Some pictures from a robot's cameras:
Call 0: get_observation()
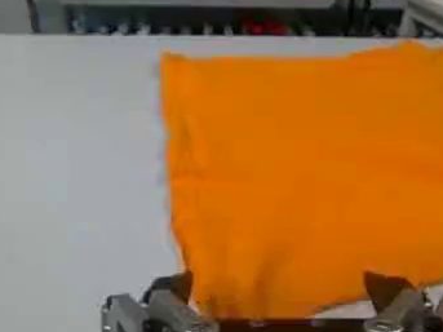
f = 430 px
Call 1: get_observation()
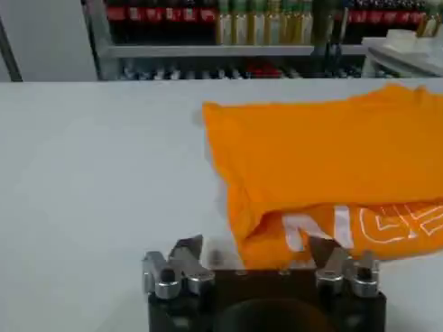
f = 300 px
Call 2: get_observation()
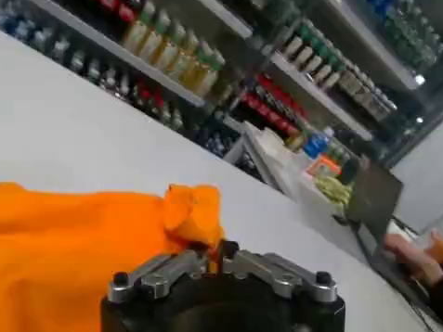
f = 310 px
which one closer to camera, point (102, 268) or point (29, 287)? Closer: point (29, 287)
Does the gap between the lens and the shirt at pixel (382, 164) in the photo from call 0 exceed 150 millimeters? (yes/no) yes
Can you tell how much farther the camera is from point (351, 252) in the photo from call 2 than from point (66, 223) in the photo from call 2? 590 millimeters behind.
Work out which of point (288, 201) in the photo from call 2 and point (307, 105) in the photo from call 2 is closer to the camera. That would be point (288, 201) in the photo from call 2.
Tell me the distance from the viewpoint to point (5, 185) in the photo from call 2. It's about 252 millimeters away.
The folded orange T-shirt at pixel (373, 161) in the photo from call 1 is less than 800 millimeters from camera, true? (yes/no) yes
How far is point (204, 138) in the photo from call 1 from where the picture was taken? The depth is 421 millimeters.
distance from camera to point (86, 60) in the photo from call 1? About 1796 millimeters from the camera.
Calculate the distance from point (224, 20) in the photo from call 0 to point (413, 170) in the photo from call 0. My estimate is 1324 millimeters.
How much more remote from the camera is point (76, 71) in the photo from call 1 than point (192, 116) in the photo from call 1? My estimate is 1344 millimeters.
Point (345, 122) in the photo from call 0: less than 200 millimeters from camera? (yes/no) no
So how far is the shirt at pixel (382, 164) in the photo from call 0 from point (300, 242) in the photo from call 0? That's roughly 138 millimeters.
